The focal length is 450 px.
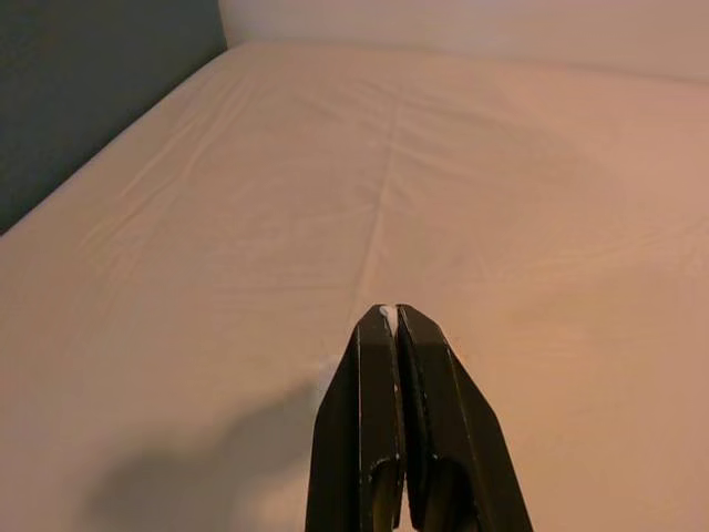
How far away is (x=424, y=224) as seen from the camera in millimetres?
448

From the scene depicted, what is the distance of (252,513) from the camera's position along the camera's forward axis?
270mm

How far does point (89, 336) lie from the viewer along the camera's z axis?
36.7 cm

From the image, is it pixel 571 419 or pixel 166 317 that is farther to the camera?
pixel 166 317

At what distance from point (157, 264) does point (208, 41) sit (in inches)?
20.80

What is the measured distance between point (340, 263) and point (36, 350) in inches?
10.20

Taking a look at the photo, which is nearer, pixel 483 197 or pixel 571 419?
pixel 571 419

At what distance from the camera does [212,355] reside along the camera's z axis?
350 mm

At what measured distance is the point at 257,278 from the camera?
0.41 m

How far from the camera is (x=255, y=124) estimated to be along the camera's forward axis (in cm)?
61.3

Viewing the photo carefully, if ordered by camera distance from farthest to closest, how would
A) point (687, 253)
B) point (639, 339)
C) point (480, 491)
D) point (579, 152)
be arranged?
point (579, 152) > point (687, 253) > point (639, 339) > point (480, 491)

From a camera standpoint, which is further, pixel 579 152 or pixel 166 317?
pixel 579 152

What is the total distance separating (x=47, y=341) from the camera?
365 millimetres

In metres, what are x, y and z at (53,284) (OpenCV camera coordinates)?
(-0.276, 0.019, 0.410)

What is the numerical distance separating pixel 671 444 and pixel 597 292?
0.425 feet

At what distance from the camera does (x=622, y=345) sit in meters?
0.34

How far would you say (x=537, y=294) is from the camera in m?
0.38

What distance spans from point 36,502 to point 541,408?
0.33 metres

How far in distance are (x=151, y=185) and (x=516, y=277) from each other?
40.8 centimetres

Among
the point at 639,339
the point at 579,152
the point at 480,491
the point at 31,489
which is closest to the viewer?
the point at 480,491

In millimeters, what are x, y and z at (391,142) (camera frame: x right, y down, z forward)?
(47, -153, 568)

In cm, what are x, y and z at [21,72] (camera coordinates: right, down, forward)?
(-34.0, -19.5, 45.7)

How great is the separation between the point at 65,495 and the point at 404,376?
30.4 cm
